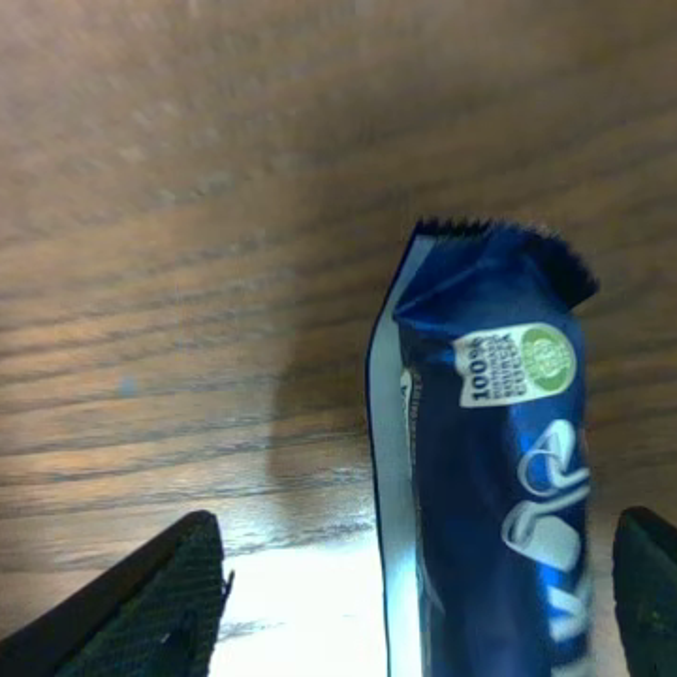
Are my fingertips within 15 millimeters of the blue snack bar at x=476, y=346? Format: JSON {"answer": false}
